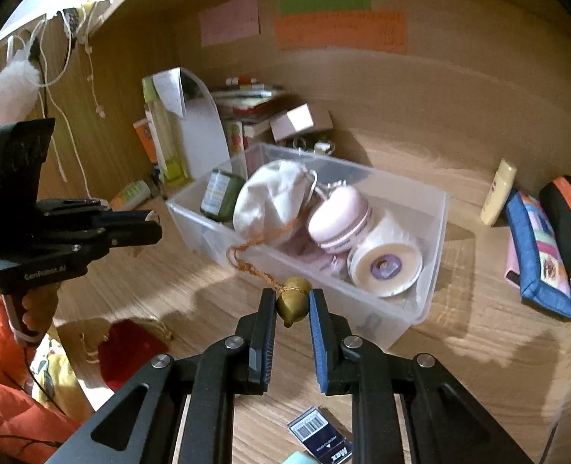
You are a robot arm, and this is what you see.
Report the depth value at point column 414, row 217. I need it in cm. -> 24.6cm
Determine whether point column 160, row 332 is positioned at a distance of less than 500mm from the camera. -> yep
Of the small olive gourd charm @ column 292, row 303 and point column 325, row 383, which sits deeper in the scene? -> the small olive gourd charm @ column 292, row 303
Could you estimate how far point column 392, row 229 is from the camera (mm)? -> 184mm
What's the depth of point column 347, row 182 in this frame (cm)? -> 27.6cm
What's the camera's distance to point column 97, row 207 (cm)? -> 16.2cm
